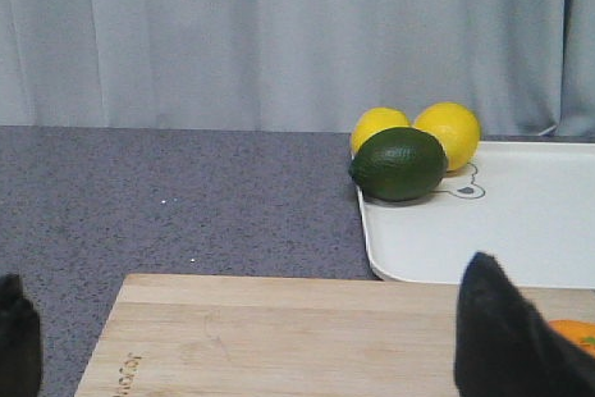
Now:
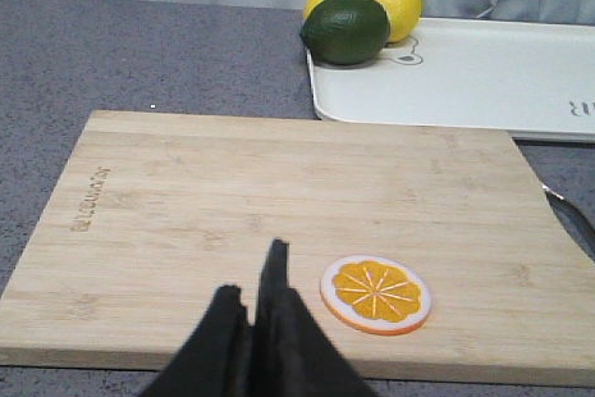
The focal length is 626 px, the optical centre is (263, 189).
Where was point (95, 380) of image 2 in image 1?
out of view
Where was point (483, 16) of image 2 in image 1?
[545, 133]
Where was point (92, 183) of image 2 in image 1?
[121, 377]
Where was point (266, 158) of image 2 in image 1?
[317, 336]
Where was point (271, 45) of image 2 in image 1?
[319, 177]
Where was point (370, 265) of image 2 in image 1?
out of view
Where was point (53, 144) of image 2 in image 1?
[83, 314]
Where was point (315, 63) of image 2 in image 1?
[366, 200]
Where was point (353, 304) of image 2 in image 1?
out of view
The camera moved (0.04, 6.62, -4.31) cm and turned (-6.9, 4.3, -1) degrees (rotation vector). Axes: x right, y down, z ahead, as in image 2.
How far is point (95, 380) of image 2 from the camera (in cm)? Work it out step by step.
In image 1: out of view, so can't triangulate
Depth ≈ 30.1 cm
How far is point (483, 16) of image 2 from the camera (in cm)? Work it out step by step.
In image 1: (545, 133)
Lens distortion: small
Corrected for the turn = (545, 133) rotated by (6.9, -4.3, 1) degrees = (496, 63)
Parallax in y = 63 − 16 = 47 px
Pixels from centre = 63 − 189 = -126 px
Depth = (focal length × move down − pixels from centre × move ahead) ÷ parallax = (626 × 6.62 − (-126) × (-4.31)) ÷ 47 = (4144.12 − 543.06) ÷ 47 = 3601.06 ÷ 47 = 76.6 cm
